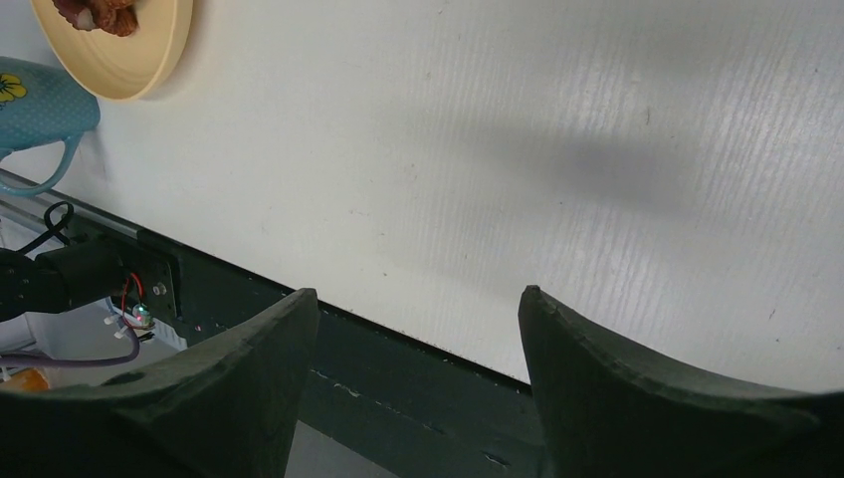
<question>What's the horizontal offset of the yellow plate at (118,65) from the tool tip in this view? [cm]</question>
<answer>left 25.8</answer>
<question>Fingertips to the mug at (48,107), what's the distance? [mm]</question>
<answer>410</answer>
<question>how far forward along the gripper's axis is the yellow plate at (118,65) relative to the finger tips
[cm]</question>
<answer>26.7</answer>
